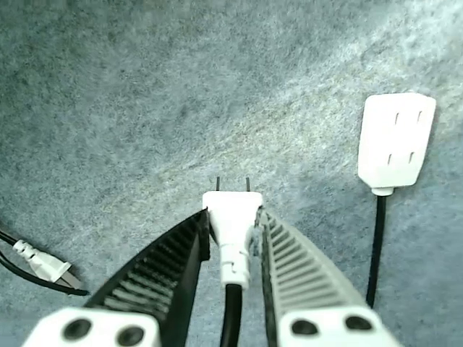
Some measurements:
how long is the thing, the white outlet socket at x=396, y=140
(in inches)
2.0in.

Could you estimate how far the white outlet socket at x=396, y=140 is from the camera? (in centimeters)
17.2cm.

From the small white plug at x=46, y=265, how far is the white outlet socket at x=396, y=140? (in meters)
0.237m.

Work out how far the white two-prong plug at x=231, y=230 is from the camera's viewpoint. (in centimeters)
12.6cm.

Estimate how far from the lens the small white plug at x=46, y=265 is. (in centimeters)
22.8cm.

